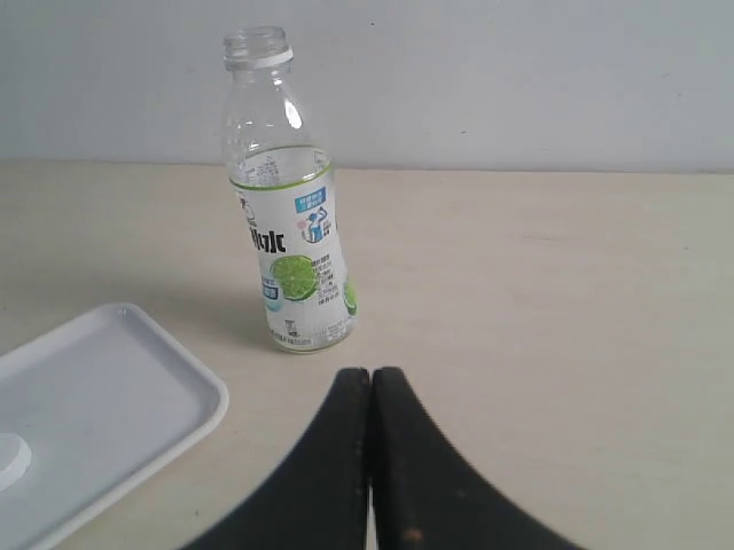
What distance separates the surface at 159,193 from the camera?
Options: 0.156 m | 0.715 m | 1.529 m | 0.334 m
0.715 m
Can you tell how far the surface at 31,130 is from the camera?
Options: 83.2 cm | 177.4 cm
83.2 cm
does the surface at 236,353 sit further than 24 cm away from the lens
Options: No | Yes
Yes
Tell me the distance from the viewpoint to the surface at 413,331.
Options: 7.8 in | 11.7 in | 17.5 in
17.5 in
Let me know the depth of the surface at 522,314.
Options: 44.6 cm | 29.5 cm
44.6 cm
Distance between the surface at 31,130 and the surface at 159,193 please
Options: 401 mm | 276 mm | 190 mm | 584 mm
276 mm
